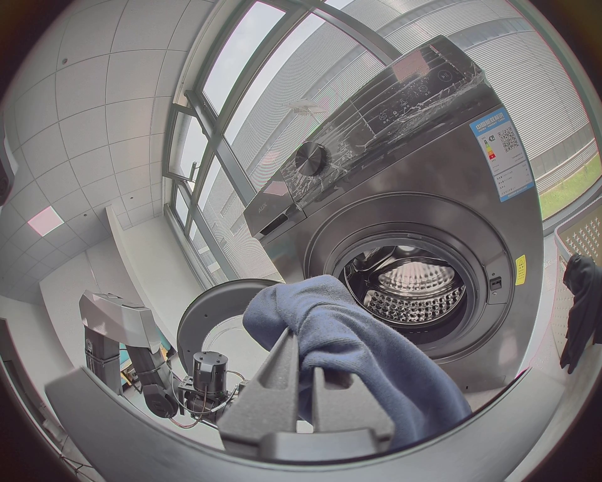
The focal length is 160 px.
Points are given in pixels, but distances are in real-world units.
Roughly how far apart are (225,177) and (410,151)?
1.924 meters

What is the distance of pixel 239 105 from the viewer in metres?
1.209

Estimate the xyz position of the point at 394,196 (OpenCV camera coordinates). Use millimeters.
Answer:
(139, -65, 220)

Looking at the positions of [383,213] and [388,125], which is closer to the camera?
[388,125]

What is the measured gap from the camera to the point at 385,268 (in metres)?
0.594

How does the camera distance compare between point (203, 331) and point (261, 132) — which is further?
point (261, 132)

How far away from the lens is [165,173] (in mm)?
2137

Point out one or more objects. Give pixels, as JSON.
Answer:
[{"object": "black garment", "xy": [581, 307]}]

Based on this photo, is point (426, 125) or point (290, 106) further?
point (290, 106)

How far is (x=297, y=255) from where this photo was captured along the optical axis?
40.5 cm

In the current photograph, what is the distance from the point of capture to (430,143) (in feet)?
0.512

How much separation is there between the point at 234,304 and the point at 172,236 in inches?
160.08

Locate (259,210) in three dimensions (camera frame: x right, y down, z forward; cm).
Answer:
(-11.0, -7.7, 41.0)

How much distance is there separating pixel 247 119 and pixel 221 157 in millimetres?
444

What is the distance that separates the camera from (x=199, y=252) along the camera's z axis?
3243mm

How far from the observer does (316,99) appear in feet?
2.868

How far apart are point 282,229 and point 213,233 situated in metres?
2.564

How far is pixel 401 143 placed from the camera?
0.578 ft
